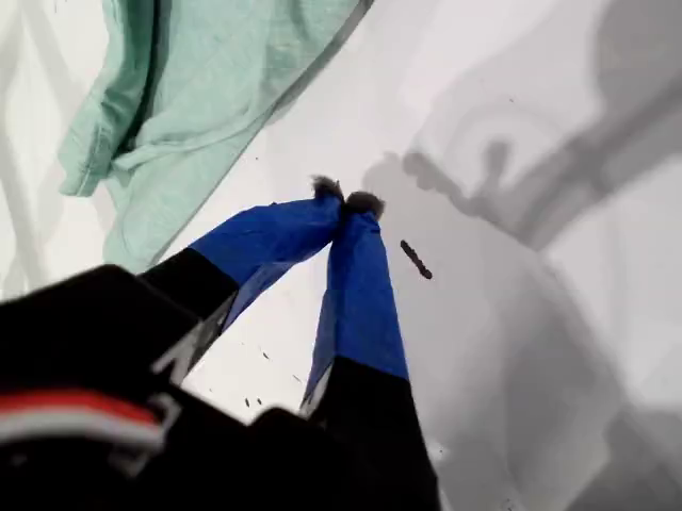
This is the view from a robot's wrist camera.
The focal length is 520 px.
### Which is further off, the spot at pixel (493, 190) or the spot at pixel (587, 31)?
spot at pixel (493, 190)

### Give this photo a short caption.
Gripper over a marked white surface

### How far off is the shirt located at (204, 75) from the spot at pixel (242, 188) (centimeters)?
5.5

### Quick one: the spot at pixel (531, 413) or the shirt located at (204, 75), which is farther out from the camera?
shirt located at (204, 75)

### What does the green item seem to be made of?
Soft fabric

### Tell me how far into the scene the spot at pixel (637, 371) sits, measured from the camera. Answer in centimeters.
13.6

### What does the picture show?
A black gripper with blue-wrapped fingers reaches over a white surface with dark marks on it, beside a piece of light green cloth.

